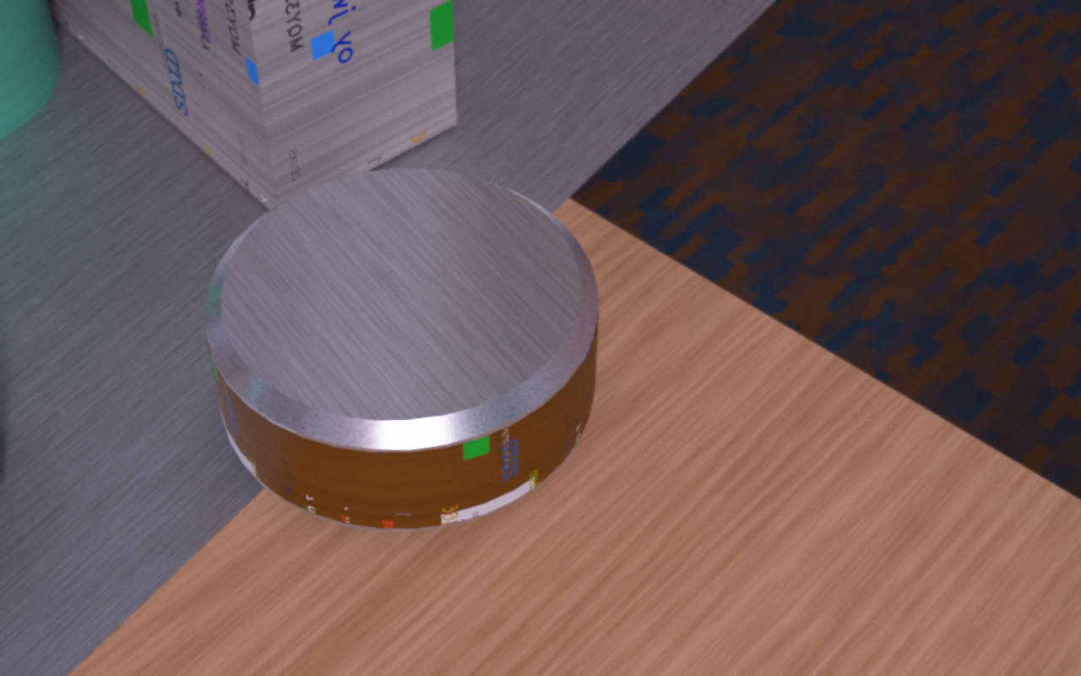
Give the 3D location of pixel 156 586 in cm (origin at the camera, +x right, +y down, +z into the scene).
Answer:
(-8.0, 5.1, 33.8)

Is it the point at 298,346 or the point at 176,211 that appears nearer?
the point at 298,346

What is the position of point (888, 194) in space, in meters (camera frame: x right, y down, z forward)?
(0.364, -0.150, 1.707)

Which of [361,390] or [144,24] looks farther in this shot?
[144,24]

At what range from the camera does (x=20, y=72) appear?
17.04 inches

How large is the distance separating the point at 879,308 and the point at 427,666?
131.8 cm

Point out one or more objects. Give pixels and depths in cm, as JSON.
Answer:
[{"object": "can", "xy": [404, 348], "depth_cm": 33.7}]

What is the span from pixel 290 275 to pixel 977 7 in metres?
1.732

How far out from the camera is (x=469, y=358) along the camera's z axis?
0.335 m

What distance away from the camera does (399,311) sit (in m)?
0.345

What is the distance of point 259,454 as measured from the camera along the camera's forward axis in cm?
34.3

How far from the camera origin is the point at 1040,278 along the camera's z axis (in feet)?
5.324

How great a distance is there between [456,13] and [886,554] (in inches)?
8.53

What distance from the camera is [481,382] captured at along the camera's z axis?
0.331 meters

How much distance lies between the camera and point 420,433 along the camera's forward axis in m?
0.324

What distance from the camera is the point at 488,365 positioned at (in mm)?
334

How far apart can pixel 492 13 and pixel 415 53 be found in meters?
0.070

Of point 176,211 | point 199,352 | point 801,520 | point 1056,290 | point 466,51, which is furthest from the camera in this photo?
point 1056,290
